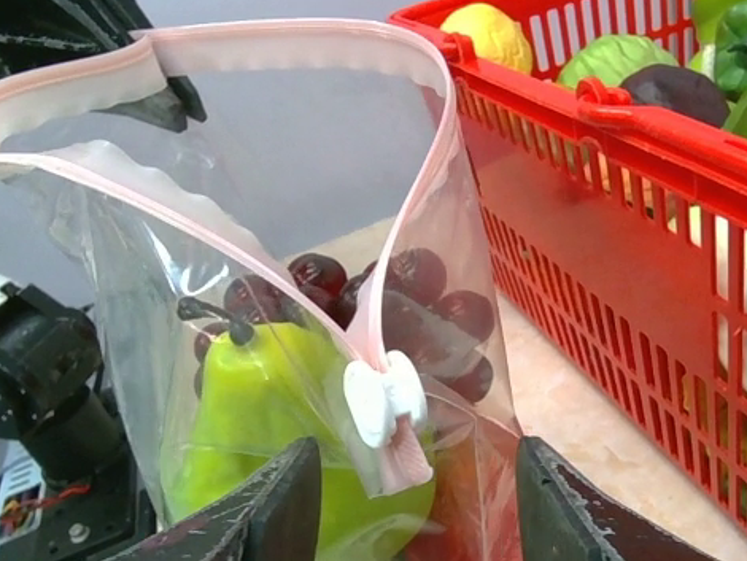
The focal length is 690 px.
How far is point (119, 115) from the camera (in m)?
0.219
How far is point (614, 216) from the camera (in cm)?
32.7
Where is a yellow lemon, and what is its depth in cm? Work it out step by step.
Location: (504, 40)
Edges: (456, 10), (531, 62)
Size in pixels = √((531 - 456)² + (62 - 10)²) = 91 px
Actual size ≈ 6.3 cm
Depth = focal length × actual size / size in pixels = 690 × 6.3 / 91 = 47.8 cm
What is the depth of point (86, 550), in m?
0.477
